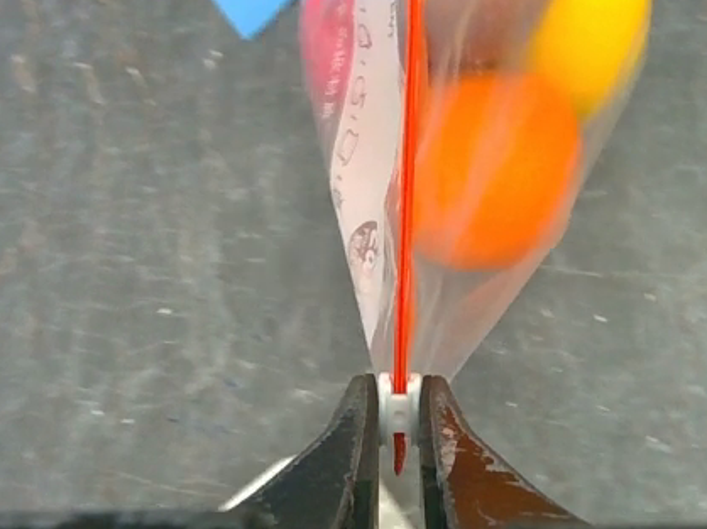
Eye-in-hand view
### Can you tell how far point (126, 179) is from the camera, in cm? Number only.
45.2

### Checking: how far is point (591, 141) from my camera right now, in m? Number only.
0.327

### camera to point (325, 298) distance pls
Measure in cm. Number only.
38.2

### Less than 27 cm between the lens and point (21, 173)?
no

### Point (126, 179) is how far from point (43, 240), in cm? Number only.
7.6

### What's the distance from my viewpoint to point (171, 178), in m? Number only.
0.438

